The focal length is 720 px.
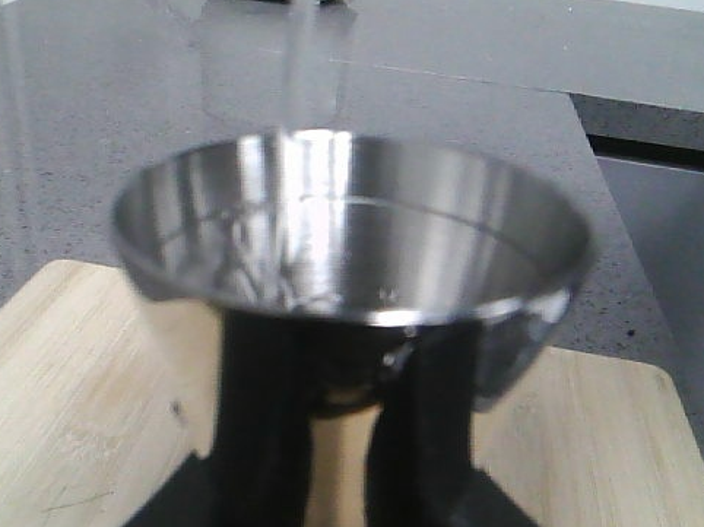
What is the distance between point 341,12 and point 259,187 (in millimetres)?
829

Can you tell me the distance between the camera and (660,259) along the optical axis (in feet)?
2.657

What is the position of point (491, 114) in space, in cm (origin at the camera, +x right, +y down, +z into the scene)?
(12.3, -13.2, 63.9)

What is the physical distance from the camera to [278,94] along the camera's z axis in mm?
624

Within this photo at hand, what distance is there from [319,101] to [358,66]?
0.416ft

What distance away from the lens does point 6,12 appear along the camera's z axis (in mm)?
739

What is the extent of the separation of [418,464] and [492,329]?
1.6 cm

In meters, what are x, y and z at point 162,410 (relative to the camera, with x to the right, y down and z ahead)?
(-0.067, 0.052, 0.255)

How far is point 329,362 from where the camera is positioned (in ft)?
0.201

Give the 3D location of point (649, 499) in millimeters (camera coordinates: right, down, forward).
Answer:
(99, 79, 249)

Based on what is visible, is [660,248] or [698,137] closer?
[698,137]

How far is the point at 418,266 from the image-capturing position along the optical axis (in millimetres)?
163

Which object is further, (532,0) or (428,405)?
(532,0)

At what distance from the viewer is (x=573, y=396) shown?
29.1 cm

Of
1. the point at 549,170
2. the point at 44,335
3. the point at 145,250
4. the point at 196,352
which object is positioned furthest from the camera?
the point at 549,170

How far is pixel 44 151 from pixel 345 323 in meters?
0.464

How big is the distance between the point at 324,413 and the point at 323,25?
2.756ft

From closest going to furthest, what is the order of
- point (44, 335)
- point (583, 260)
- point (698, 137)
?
1. point (583, 260)
2. point (44, 335)
3. point (698, 137)

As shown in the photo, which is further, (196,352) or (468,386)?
(196,352)

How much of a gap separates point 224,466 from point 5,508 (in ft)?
0.559

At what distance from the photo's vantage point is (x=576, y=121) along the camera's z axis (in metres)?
0.649

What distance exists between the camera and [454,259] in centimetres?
16.8

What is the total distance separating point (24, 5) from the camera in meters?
0.776
